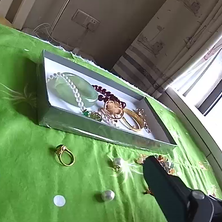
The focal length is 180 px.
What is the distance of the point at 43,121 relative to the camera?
19.1 cm

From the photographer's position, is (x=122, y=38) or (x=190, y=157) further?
(x=122, y=38)

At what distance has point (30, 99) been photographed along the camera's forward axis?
0.22m

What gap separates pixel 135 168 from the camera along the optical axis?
258 mm

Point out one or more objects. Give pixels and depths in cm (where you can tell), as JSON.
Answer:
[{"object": "shallow grey box", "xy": [100, 131], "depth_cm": 23.6}, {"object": "gold ring", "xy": [65, 154]}]

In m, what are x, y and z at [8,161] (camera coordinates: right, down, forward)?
(-0.090, 0.047, 0.134)

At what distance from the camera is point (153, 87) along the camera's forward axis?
85.2cm

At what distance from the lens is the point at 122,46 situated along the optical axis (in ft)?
4.00

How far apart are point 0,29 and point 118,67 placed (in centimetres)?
75.1

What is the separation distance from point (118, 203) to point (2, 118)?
16.1 centimetres

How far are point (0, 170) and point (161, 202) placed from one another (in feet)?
0.42

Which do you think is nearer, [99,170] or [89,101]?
[99,170]

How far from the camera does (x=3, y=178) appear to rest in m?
0.12

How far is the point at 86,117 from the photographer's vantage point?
209mm

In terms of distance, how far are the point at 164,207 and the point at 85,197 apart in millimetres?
104

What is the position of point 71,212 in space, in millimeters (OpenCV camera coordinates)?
(-32, 94, 140)

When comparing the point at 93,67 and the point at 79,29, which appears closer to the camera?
the point at 93,67

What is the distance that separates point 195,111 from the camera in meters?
0.82
